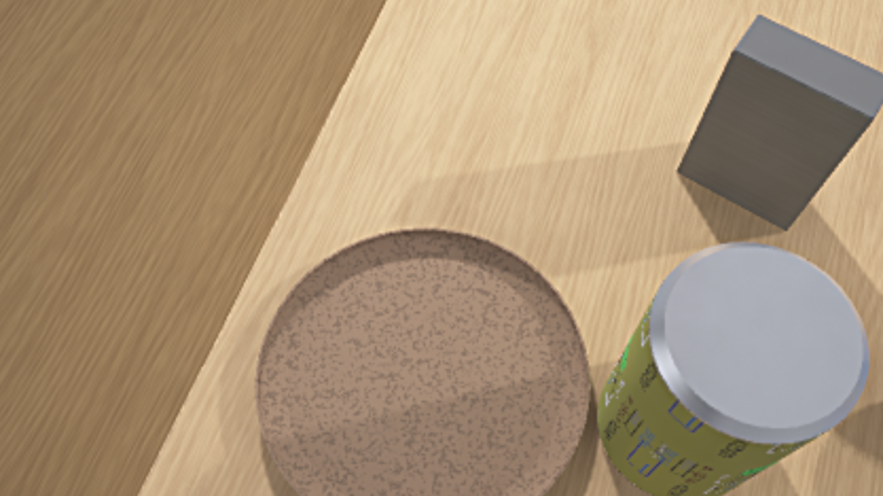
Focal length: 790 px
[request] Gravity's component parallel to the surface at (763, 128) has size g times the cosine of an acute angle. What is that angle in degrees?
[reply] 0
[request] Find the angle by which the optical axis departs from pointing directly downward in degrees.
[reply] 29
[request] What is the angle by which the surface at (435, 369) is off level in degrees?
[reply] 0
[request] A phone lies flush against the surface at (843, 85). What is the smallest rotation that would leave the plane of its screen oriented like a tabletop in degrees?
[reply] 0
